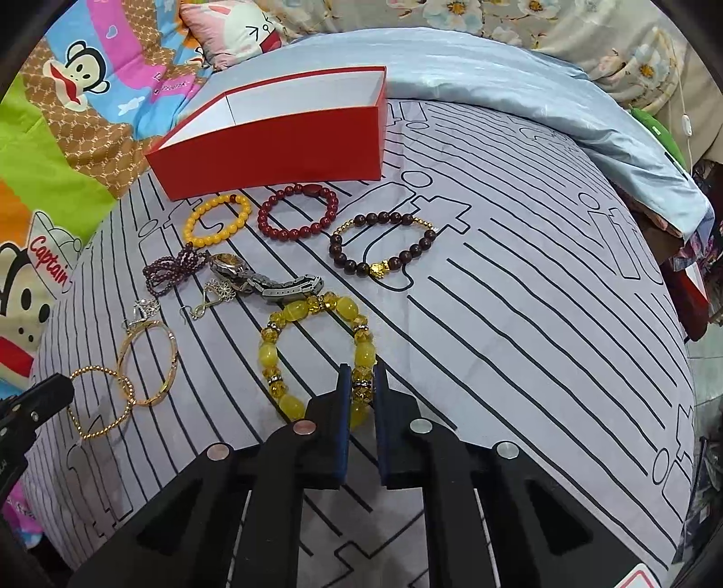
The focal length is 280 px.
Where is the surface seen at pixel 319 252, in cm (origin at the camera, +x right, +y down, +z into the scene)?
(-2.8, -3.4, 17.9)

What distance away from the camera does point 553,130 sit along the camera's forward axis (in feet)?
0.955

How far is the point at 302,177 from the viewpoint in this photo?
0.708 ft

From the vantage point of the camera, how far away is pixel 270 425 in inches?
4.98

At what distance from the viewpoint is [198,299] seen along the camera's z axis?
0.169 metres

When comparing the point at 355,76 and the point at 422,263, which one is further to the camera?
the point at 355,76

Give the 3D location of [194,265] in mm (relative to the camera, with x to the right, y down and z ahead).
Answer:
(-125, -29, 182)

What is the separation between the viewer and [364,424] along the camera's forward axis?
0.124 m

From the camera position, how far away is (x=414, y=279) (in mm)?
164

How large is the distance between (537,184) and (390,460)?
25.9cm

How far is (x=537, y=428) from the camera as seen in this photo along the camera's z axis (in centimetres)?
11.2

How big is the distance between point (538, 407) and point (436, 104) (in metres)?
0.382

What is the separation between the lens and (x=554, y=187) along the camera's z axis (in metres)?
0.204

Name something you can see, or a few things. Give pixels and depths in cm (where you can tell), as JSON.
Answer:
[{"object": "watch", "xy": [267, 281], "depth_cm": 16.6}, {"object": "chunky yellow bead bracelet", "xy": [312, 358]}, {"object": "thin gold bead bracelet", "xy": [102, 403]}]

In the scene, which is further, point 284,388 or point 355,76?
point 355,76

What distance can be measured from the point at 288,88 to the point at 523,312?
0.371 meters

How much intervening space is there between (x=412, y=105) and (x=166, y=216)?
0.335 meters

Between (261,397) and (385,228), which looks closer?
(261,397)
